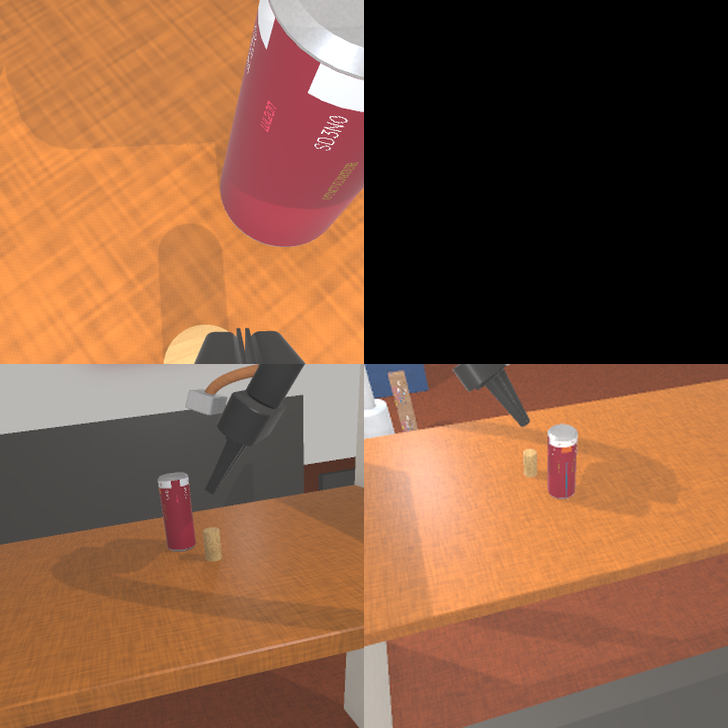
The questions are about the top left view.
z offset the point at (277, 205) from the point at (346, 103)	2.6 inches
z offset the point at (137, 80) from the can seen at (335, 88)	5.7 inches
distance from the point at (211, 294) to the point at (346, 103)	4.9 inches
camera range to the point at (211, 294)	9.0 inches
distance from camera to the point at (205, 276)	9.2 inches
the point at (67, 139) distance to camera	10.1 inches
